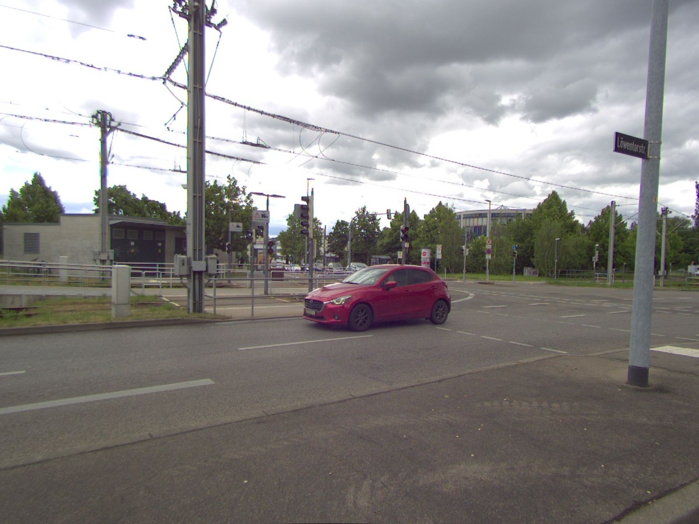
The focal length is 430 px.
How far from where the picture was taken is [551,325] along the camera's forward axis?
10.6 metres

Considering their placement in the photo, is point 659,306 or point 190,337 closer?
point 190,337

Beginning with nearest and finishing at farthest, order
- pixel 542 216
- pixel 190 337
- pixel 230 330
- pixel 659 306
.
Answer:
pixel 190 337 < pixel 230 330 < pixel 659 306 < pixel 542 216

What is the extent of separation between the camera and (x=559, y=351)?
6923 mm

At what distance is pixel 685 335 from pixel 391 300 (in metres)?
6.38

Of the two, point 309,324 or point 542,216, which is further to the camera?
point 542,216

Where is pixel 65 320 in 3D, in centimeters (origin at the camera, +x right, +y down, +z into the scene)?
(-591, 116, 871)

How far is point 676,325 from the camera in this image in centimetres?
1113

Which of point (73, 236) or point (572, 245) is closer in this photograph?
point (73, 236)

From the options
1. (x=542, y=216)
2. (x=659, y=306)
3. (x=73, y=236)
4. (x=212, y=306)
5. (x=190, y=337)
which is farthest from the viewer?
(x=542, y=216)

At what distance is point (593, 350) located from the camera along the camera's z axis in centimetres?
765

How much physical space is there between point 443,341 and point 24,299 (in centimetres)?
1332

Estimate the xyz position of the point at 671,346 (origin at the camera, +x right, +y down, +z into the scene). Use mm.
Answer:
(5884, 1489, 8102)

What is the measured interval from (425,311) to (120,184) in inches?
1932

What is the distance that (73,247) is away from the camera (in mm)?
26587

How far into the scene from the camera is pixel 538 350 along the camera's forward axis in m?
7.54

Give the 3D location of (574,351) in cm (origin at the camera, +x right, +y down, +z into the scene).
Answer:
(375, 144, 734)

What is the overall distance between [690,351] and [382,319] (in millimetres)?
6040

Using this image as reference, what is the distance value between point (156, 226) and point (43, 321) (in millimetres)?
23900

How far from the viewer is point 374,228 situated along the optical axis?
256 feet

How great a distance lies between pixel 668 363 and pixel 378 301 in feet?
17.5

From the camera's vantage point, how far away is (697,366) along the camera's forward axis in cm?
654

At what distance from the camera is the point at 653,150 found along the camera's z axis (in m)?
5.22
